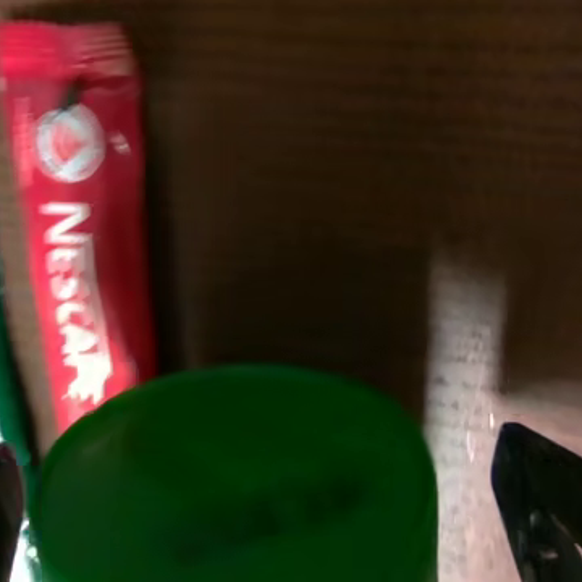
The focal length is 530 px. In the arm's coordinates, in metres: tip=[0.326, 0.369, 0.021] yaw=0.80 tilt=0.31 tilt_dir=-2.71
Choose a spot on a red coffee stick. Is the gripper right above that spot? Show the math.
Red coffee stick: pixel (80, 275)
Spot straight below the gripper: (243, 481)
Offset right in the picture ~ -0.041 m
Offset up in the picture ~ 0.030 m
Picture right, in the arm's axes = (cos(yaw), sin(yaw)) = (cos(0.80), sin(0.80)) = (0.697, 0.717)
Picture up, in the arm's axes = (-sin(yaw), cos(yaw)) = (-0.717, 0.697)
Move = offset right * picture right + offset up * picture up = -0.041 * (0.697, 0.717) + 0.030 * (-0.717, 0.697) = (-0.050, -0.008) m
New position = tip + move = (0.326, 0.369) + (-0.050, -0.008) = (0.276, 0.361) m
Length of the move = sqrt((-0.050)**2 + (-0.008)**2) = 0.051 m
Lined up (within 0.02 m)? 0.051 >= 0.02, so no
